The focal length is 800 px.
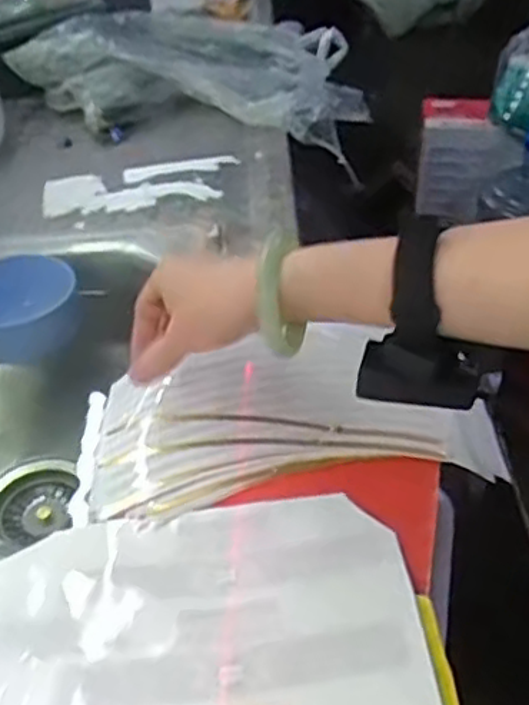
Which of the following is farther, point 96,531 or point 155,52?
point 155,52

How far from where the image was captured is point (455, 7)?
217.4 cm

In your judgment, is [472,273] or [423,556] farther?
[423,556]

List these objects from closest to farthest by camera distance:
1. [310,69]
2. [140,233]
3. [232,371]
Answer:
[232,371]
[140,233]
[310,69]

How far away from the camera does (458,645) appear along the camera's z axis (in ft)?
3.35

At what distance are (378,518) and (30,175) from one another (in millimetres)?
591

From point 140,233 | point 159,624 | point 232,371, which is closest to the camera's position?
point 159,624

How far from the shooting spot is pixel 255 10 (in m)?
1.19

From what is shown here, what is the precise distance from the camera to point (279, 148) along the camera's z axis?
0.90 meters

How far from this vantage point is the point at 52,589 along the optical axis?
0.48m

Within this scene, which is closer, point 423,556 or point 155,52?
point 423,556

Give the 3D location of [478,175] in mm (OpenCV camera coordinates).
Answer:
(464, -380, 1771)

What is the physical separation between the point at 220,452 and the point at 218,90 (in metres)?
0.55

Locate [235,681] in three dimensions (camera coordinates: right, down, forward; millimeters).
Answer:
(-16, 176, 411)

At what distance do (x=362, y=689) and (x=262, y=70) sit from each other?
0.76m

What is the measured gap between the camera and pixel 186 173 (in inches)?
34.36

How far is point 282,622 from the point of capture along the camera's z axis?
438mm

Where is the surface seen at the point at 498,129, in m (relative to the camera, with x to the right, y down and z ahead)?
(0.507, -0.477, 1.778)

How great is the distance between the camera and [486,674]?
39.53 inches

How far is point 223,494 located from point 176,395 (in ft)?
0.36

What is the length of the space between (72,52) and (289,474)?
2.089 feet

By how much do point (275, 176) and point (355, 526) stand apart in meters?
0.46

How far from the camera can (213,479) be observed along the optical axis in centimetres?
53.2
